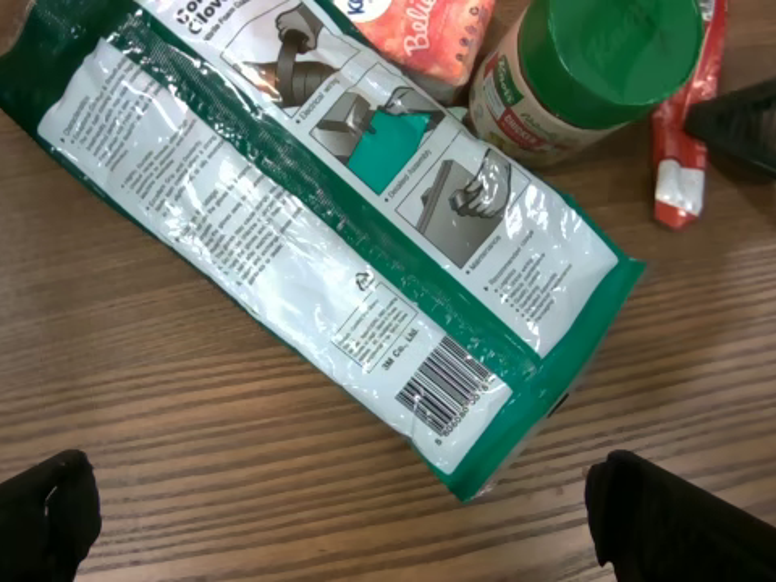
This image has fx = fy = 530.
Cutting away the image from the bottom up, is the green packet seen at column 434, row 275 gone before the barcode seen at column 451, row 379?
no
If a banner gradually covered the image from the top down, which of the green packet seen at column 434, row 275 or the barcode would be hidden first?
the green packet
